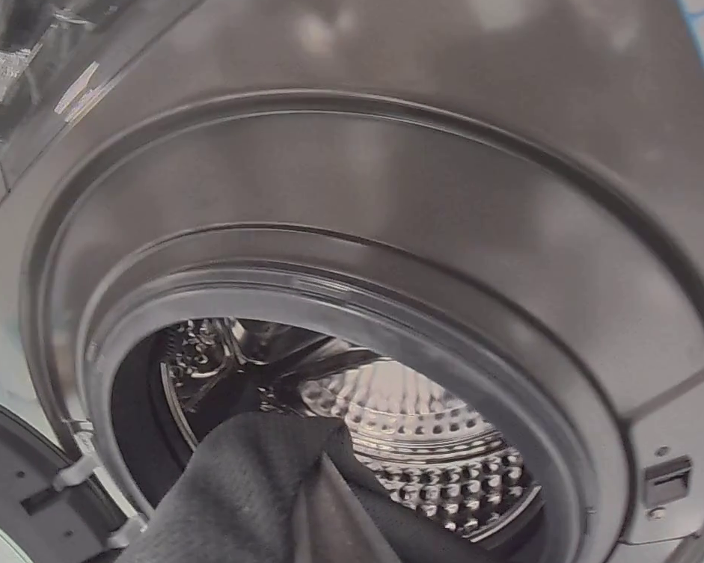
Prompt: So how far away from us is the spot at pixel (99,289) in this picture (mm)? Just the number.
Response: 193

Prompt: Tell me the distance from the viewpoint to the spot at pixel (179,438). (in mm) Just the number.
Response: 319

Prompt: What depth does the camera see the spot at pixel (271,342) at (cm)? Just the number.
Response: 54.4

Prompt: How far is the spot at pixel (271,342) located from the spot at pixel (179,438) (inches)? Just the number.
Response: 9.3

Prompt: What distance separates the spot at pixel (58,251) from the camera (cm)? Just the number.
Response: 18.9

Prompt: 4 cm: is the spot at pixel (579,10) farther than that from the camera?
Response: yes

